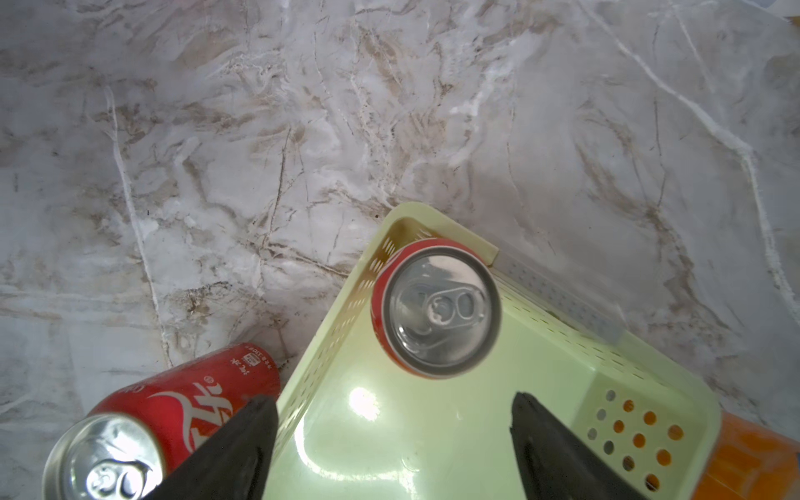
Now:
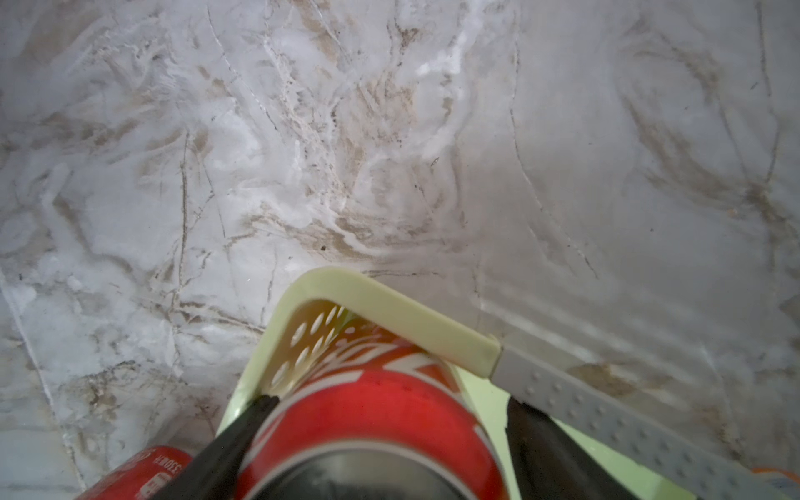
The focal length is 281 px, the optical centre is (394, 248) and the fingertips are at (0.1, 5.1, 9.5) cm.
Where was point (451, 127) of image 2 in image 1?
[469, 148]
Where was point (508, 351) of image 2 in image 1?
[501, 252]
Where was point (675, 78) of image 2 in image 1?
[607, 137]
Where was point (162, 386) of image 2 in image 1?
[247, 302]
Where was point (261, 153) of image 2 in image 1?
[340, 148]
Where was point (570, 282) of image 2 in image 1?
[538, 256]
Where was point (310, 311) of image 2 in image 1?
[395, 230]
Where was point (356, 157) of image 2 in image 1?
[404, 159]
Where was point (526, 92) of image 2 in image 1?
[517, 133]
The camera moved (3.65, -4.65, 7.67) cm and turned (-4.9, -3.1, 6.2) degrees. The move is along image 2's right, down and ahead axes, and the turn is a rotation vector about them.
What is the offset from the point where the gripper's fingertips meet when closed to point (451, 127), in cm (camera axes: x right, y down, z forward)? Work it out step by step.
Same point in image 1: (469, 148)
Lens distortion: small
Without the rotation = (469, 148) rotated by (4.9, 3.1, -6.2) degrees = (475, 109)
Shift in x = 475 - 451 = 24 px
Pixels from centre = 475 - 394 = 81 px
Depth = (focal length × move right - pixels from centre × move ahead) / shift = (281 × 3.65 - 81 × 7.67) / 24 = (1025.65 - 621.27) / 24 = 404.38 / 24 = 16.8 cm
Right of the camera ≈ 3.5 cm
Down from the camera ≈ -6.7 cm
Offset = (right, down, depth) - fingertips = (3.5, -6.7, 16.8) - (0.1, 5.1, 9.5) = (3.4, -11.8, 7.3) cm
Between the fingers? no
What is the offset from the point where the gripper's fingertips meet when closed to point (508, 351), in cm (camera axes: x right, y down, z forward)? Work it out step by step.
Same point in image 1: (501, 252)
Lens distortion: small
Without the rotation = (501, 252) rotated by (4.9, 3.1, -6.2) degrees = (518, 215)
Shift in y = 215 - 351 = -136 px
Pixels from centre = 215 - 248 = -33 px
Depth = (focal length × move down - pixels from centre × move ahead) / shift = (281 × (-4.65) - (-33) × 7.67) / (-136) = (-1306.65 - (-253.11)) / (-136) = -1053.54 / (-136) = 7.7 cm
Right of the camera ≈ 3.2 cm
Down from the camera ≈ 2.7 cm
Offset = (right, down, depth) - fingertips = (3.2, 2.7, 7.7) - (0.1, 5.1, 9.5) = (3.1, -2.4, -1.8) cm
Between the fingers? no
